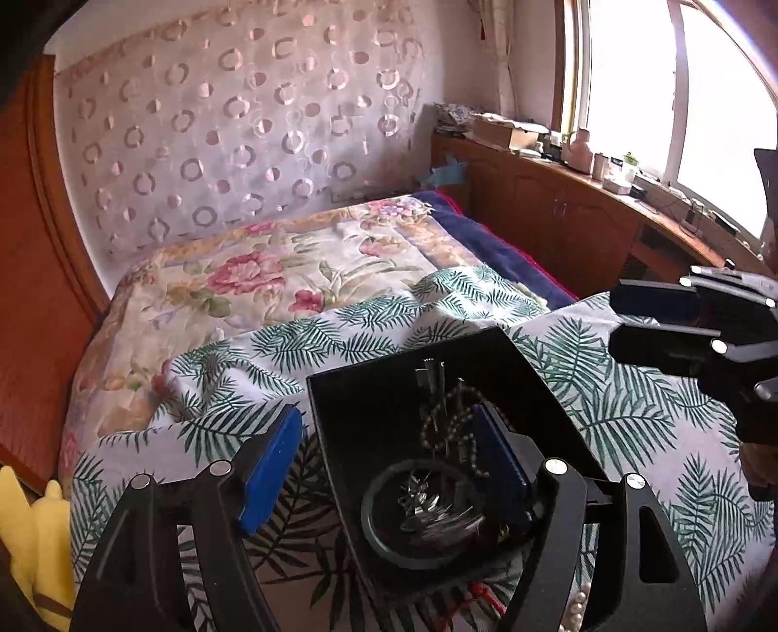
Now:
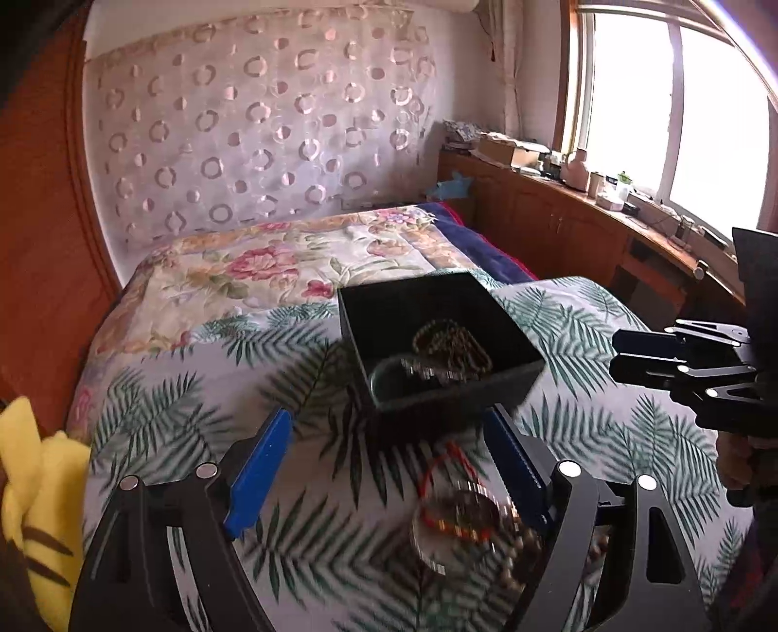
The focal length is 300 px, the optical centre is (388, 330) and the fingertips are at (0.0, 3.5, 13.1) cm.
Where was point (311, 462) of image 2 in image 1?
[302, 609]
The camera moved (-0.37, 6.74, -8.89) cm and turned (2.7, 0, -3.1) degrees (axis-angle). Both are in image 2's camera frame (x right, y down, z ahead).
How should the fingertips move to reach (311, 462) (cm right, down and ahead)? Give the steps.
Match in image 1: (302, 609)
Lens distortion: too large to triangulate
Depth ≈ 19.0 cm
Right of the camera ≈ -5.4 cm
Down from the camera ≈ 9.2 cm
Offset = (right, down, depth) - fingertips = (-5.4, 9.2, 19.0) - (0.0, 3.5, 13.1) = (-5.4, 5.7, 5.9) cm
Between the fingers? no
